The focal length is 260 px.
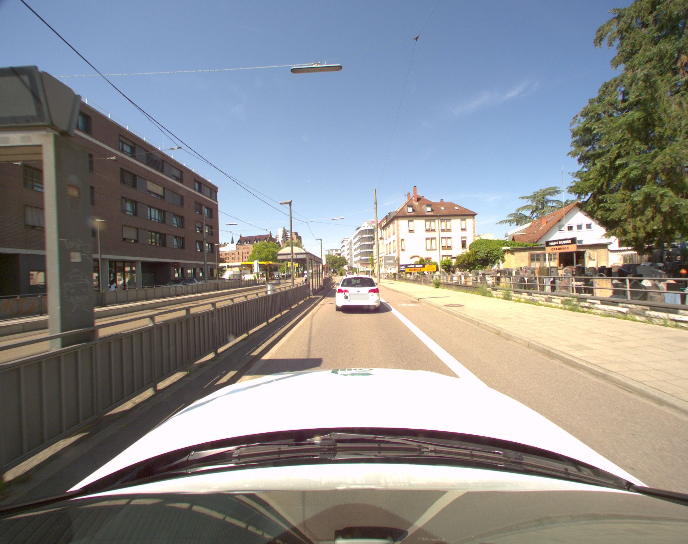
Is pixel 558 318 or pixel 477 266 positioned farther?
pixel 477 266

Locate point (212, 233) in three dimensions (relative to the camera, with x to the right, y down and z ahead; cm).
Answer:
(-2303, -623, 4347)

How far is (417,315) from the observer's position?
894cm

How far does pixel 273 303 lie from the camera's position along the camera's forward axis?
8047mm

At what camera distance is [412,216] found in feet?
156

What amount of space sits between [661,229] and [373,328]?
905 cm

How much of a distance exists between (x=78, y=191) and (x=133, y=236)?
32.9m

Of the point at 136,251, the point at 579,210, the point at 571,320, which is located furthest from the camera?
the point at 136,251

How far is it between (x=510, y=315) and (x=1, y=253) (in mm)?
30108

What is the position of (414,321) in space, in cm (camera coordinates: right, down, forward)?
(202, 153, 792)

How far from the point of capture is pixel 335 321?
318 inches

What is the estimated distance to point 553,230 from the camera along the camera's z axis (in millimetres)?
44462

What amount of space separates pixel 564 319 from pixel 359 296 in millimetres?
5745

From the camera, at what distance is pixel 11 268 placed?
18284 mm

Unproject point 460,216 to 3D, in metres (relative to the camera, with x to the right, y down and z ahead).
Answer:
(21.00, -10.07, 48.33)

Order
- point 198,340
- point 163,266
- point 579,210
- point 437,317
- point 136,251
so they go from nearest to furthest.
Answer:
point 198,340
point 437,317
point 579,210
point 136,251
point 163,266

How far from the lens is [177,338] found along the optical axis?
12.0ft

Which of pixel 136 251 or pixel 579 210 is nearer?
pixel 579 210

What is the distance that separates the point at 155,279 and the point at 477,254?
41493 millimetres

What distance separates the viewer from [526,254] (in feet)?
95.8

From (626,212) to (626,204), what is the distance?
266 millimetres

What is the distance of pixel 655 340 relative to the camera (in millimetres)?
4667

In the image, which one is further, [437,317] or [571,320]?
[437,317]
